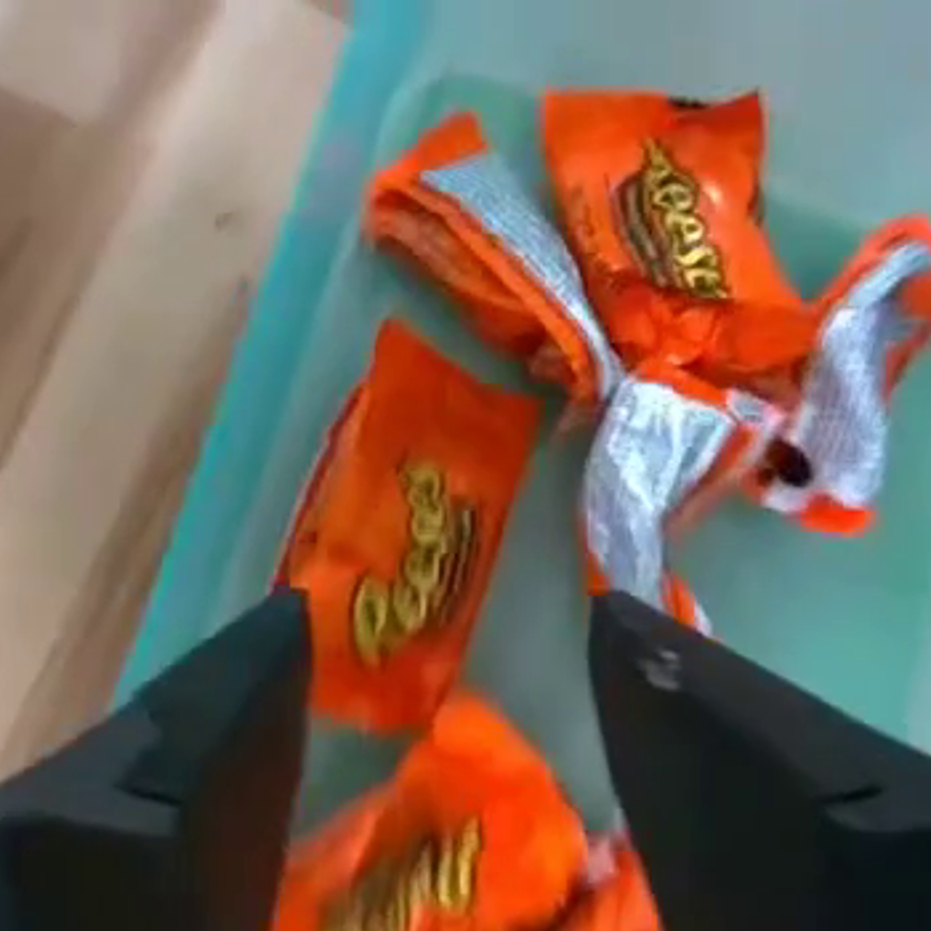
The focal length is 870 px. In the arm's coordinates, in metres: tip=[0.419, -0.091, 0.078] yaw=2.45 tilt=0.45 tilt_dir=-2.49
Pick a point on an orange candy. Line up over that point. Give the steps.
Orange candy: pixel (402, 533)
Where the gripper would land: (401, 612)
Gap right in the image: about 0.001 m
Gap up in the image: about 0.015 m
Image right, in the arm's axes = (cos(yaw), sin(yaw)) = (cos(2.45), sin(2.45)) = (-0.770, 0.638)
Image up, in the arm's axes = (-sin(yaw), cos(yaw)) = (-0.638, -0.770)
Move = gap right * image right + gap up * image up = 0.001 * (-0.770, 0.638) + 0.015 * (-0.638, -0.770) = (-0.010, -0.011) m
Target = tip + move = (0.419, -0.091) + (-0.010, -0.011) = (0.409, -0.102) m
Length of the move = sqrt((-0.010)^2 + (-0.011)^2) = 0.015 m
Lined up before moving (within 0.02 m)? 0.015 < 0.02, so yes
